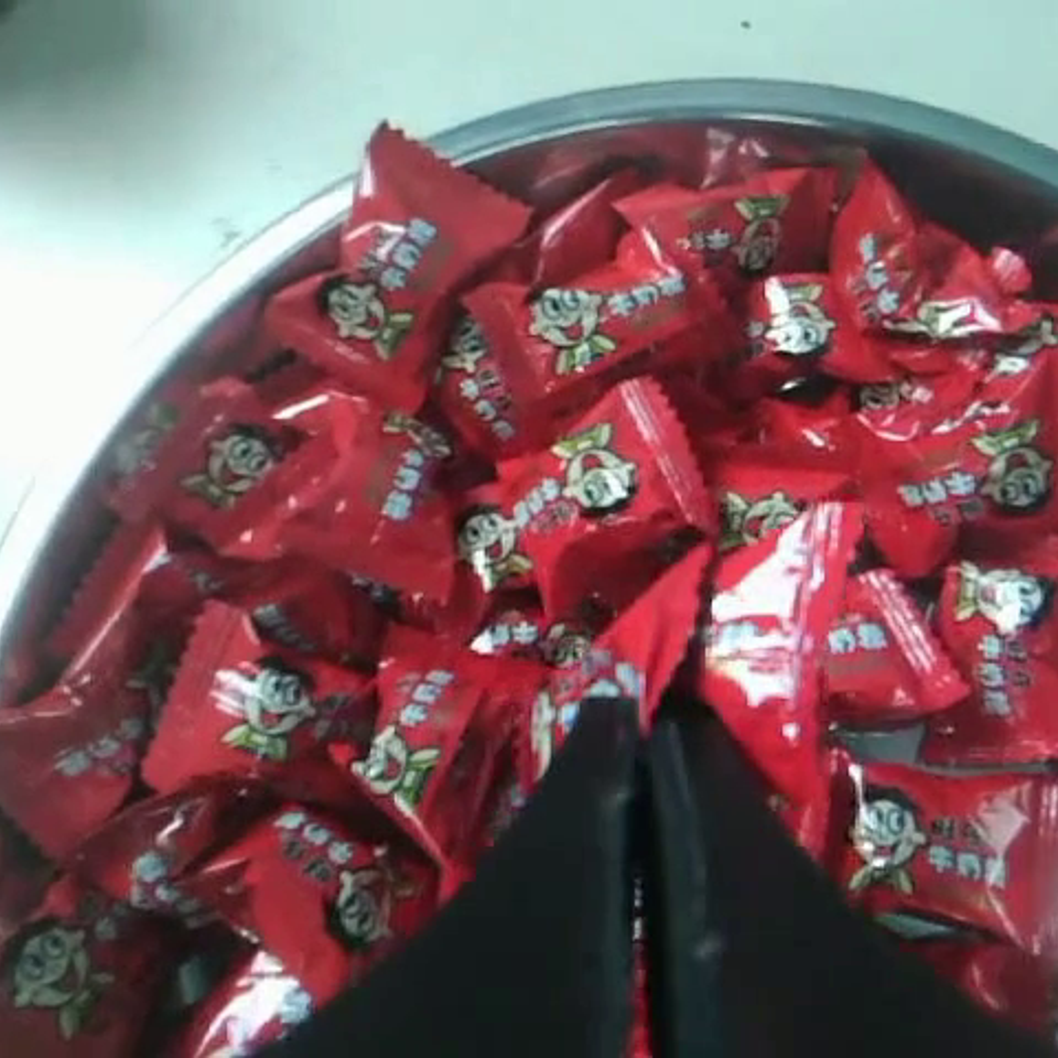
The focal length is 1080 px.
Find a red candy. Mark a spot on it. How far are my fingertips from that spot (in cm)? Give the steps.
Where the fingertips would meet: pixel (644, 771), depth ~ 12.0 cm
Red candy: pixel (968, 849), depth ~ 17.2 cm
Forward = object depth - fingertip depth = 17.2 - 12.0 = 5.2 cm
Right of the fingertips ~ 5.1 cm
Down from the fingertips ~ 2.6 cm
Total distance = sqrt(forward**2 + right**2 + down**2) = sqrt(5.2**2 + 5.1**2 + 2.6**2) = 7.7 cm
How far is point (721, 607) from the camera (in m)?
0.11
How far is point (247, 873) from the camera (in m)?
0.17
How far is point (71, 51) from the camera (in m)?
0.26
